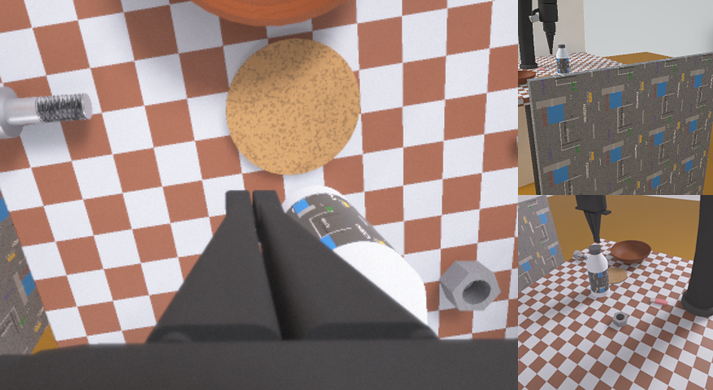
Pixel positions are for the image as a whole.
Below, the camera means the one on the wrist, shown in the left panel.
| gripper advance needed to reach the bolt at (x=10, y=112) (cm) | 8.6 |
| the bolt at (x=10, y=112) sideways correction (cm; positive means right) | -13.3 |
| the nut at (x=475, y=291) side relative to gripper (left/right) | right |
